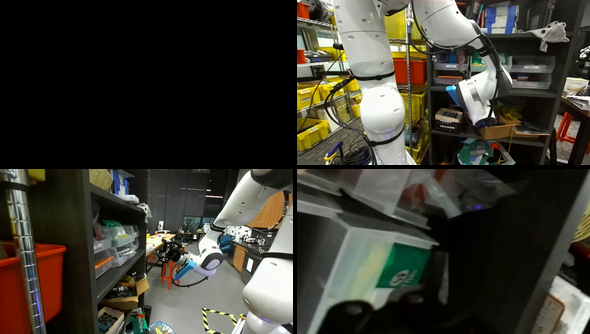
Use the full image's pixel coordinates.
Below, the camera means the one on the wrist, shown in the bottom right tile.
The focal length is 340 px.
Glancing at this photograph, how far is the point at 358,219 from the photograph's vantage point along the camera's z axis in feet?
1.242

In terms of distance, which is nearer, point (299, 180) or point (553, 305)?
point (299, 180)

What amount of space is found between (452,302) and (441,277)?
41.7 cm

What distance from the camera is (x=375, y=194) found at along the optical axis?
383 mm

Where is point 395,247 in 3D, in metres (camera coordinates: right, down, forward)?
(-0.059, -0.006, 0.426)

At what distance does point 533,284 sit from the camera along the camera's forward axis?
1.375 ft

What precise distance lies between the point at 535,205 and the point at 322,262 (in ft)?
0.901

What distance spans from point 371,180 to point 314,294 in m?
0.134

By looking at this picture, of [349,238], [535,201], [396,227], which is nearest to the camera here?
[349,238]

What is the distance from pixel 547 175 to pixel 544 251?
0.352 ft

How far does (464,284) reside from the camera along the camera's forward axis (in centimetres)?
53.1

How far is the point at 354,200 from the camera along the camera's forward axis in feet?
1.401

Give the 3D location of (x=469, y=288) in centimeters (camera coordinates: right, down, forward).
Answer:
(4.1, 5.6, 51.7)

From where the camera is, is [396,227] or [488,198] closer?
[396,227]

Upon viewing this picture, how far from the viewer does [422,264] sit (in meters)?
0.496

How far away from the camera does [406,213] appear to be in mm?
421

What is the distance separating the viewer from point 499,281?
471 millimetres

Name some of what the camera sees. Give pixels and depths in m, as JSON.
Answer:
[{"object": "green packet", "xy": [405, 265], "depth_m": 0.461}]
